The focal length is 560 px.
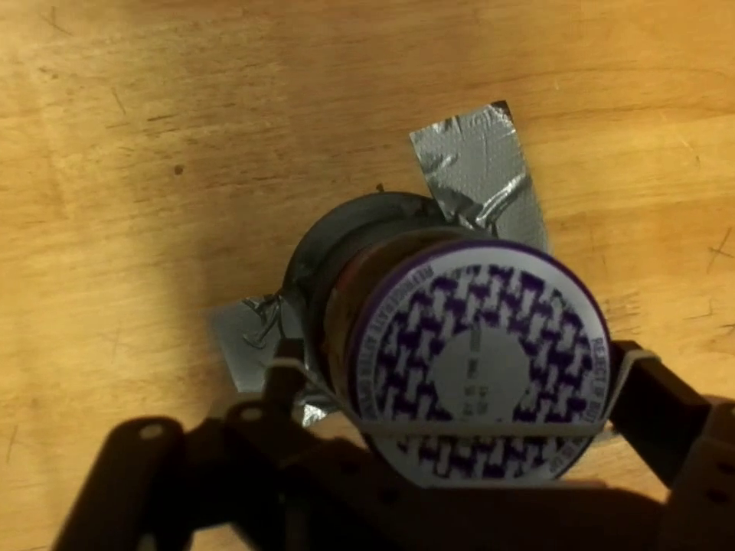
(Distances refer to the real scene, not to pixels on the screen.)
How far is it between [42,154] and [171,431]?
19.1 cm

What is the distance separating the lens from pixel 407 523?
78mm

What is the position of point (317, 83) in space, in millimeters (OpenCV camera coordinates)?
(-23, -86, 252)

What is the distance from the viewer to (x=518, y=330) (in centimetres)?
14.1

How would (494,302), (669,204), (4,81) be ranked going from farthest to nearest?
(669,204) → (4,81) → (494,302)

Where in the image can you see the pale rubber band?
(485, 431)

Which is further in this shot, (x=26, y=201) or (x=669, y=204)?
(x=669, y=204)

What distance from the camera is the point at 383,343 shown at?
0.450 feet

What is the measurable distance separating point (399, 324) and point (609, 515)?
0.202 ft

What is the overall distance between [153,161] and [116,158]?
0.052 ft

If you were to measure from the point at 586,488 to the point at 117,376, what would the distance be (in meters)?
0.222

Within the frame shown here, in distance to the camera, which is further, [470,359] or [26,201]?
[26,201]

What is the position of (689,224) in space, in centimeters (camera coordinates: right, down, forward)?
(15.7, -2.5, 28.0)

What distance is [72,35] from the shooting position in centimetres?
23.8

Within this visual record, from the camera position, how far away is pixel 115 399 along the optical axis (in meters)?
0.258

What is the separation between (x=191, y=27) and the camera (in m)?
0.243

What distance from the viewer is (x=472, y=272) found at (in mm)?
137

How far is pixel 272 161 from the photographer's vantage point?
254 mm
